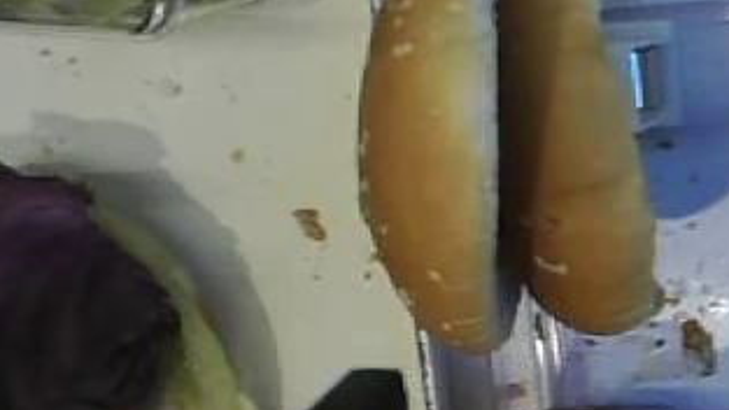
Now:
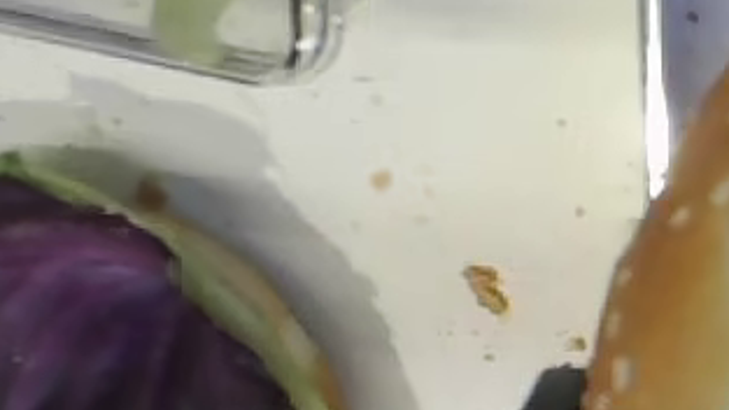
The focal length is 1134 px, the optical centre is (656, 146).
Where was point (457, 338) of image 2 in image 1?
[294, 267]
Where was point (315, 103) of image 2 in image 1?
[193, 107]
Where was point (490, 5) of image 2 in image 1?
[299, 25]
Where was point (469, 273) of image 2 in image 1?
[298, 213]
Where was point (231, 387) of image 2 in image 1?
[130, 289]
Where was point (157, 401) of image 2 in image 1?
[79, 302]
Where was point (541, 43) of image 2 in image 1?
[332, 45]
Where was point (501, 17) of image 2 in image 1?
[307, 32]
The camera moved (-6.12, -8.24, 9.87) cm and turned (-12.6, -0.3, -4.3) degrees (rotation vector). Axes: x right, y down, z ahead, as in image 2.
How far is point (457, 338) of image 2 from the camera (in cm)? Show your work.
Same point in image 1: (294, 267)
Lens distortion: small
Without the rotation = (294, 267) rotated by (12.6, 0.3, 4.3) degrees = (301, -11)
Shift in y = -11 - 338 = -349 px
Pixels from centre = -11 - 146 = -157 px
Depth = (focal length * move down - pixels from centre * move ahead) / shift = (1134 * (-8.24) - (-157) * 9.87) / (-349) = (-9344.16 - (-1549.59)) / (-349) = -7794.57 / (-349) = 22.3 cm
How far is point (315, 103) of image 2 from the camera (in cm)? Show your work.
Same point in image 1: (193, 107)
Lens distortion: small
Without the rotation = (193, 107) rotated by (12.6, 0.3, 4.3) degrees = (197, -184)
Shift in y = -184 - 103 = -287 px
Pixels from centre = -184 - 146 = -330 px
Depth = (focal length * move down - pixels from centre * move ahead) / shift = (1134 * (-8.24) - (-330) * 9.87) / (-287) = (-9344.16 - (-3257.1)) / (-287) = -6087.06 / (-287) = 21.2 cm
